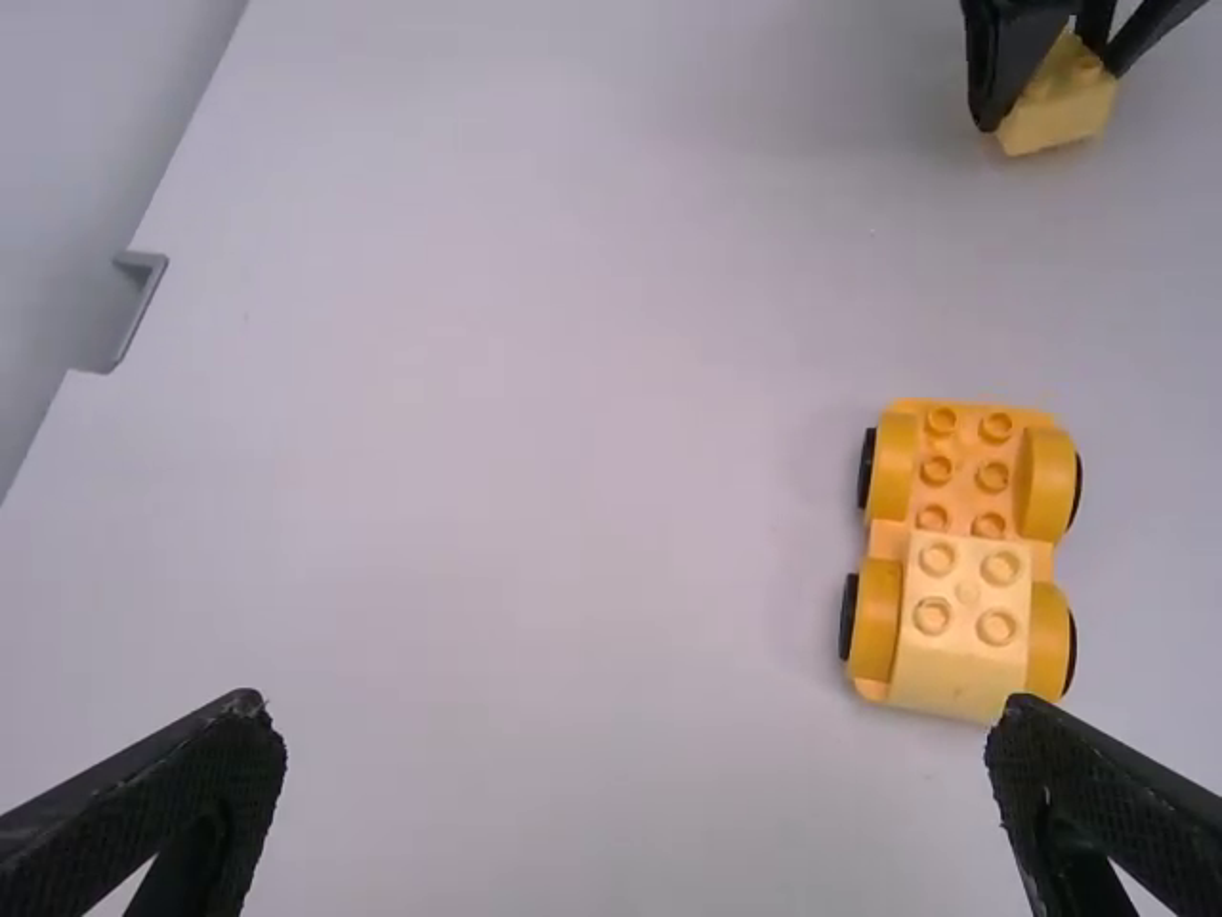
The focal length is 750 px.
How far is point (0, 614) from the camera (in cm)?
31.9
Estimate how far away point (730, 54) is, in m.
0.325
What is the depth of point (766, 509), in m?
0.257
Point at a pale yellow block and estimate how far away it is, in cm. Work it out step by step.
Position in the image: (965, 606)
Opposite edges: (952, 715), (977, 539)
Apparent size = √((977 - 952)² + (715 - 539)²) = 178 px
True size ≈ 4.9 cm
Distance from the camera = focal length · true size / apparent size = 750 · 4.9 / 178 = 20.6 cm
